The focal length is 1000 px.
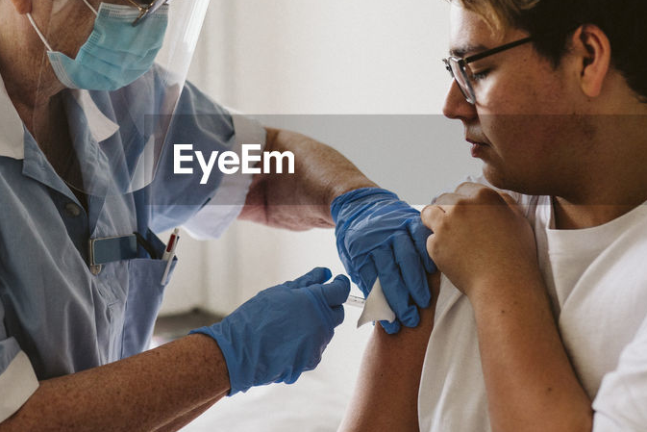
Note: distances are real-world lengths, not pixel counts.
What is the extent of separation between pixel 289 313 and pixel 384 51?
1196 mm

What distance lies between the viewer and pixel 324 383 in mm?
2522

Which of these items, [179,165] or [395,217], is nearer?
[395,217]

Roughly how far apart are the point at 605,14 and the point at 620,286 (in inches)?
11.9

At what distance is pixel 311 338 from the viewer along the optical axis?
54.3 inches

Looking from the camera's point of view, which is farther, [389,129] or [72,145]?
[389,129]

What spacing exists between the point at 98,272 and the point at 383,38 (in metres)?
1.21

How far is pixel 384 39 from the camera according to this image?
2.41 meters

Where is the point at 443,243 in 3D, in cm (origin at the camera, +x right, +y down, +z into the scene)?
(14, 3, 120)

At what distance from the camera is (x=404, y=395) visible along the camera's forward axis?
4.21ft

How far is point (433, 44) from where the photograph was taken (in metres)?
2.27

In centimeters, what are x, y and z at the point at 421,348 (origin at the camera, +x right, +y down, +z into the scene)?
(12, 17, 128)

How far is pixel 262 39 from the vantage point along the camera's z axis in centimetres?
283

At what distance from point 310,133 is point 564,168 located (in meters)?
1.60

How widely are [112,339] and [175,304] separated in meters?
1.56

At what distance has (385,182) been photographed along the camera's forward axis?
2493 mm

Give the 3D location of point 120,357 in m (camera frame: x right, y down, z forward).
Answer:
(-0.31, 0.22, 1.57)

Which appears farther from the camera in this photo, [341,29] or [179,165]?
[341,29]

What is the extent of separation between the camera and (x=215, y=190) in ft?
5.71

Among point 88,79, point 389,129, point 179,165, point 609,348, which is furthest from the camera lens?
point 389,129

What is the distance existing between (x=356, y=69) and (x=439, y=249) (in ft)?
4.54

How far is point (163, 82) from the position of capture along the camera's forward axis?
147cm

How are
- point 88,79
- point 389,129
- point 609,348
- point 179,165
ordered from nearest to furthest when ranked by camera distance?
point 609,348 → point 88,79 → point 179,165 → point 389,129
